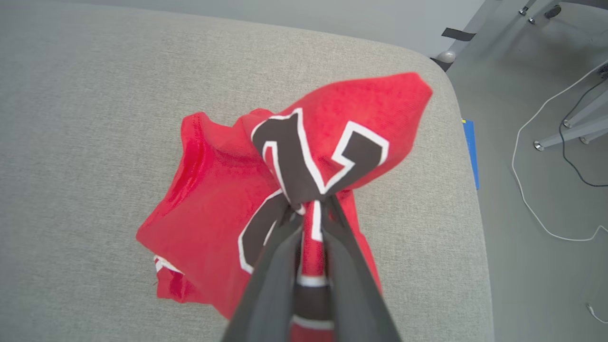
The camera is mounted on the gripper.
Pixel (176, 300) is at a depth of 7.9 in.
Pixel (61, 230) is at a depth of 8.2 in.
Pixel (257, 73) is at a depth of 11.7 in.
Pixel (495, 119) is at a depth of 40.4 in.
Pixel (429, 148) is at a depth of 11.5 in.
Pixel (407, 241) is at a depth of 9.7 in.
